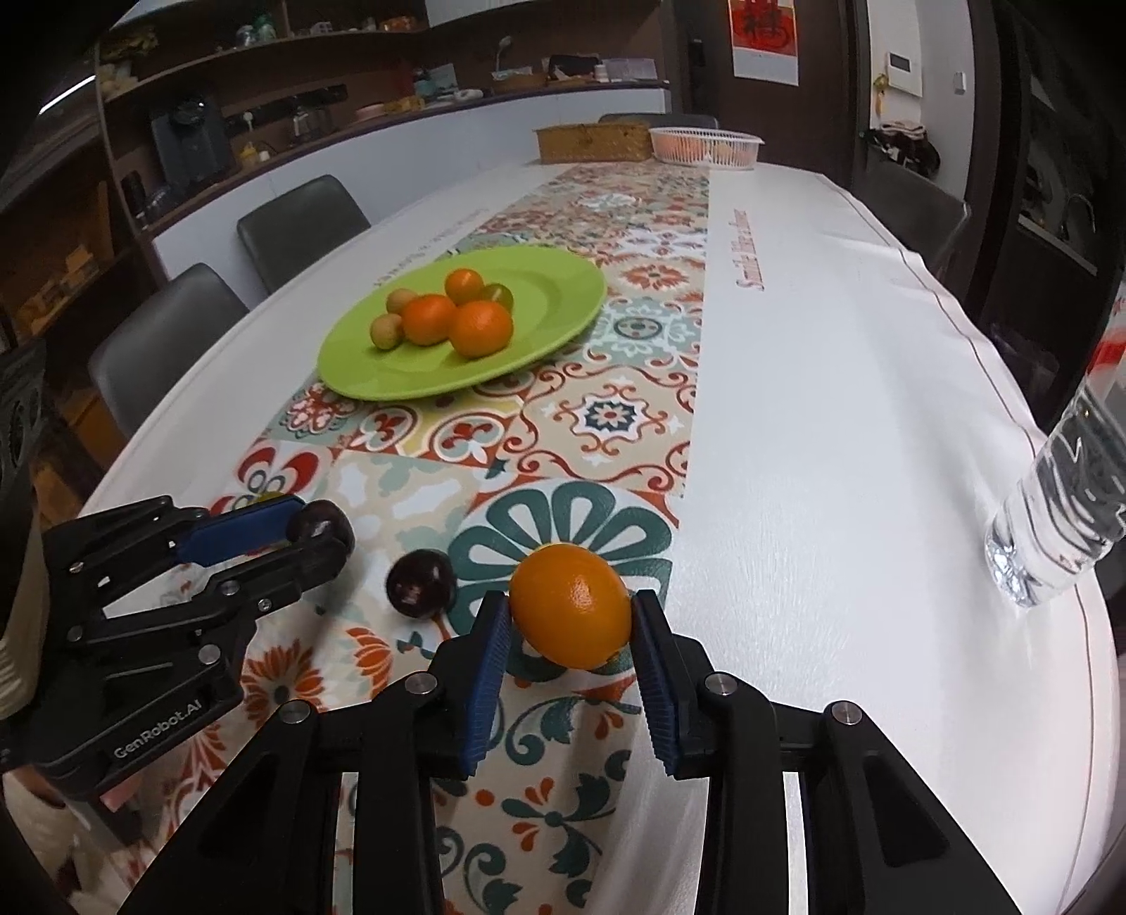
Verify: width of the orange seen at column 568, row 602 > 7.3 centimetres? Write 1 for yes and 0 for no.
0

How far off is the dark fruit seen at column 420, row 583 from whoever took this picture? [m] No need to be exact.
0.15 metres

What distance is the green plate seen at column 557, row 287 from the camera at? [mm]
302 millimetres

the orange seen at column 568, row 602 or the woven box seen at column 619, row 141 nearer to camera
The orange

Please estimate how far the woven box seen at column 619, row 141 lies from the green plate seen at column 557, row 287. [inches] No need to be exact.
30 inches

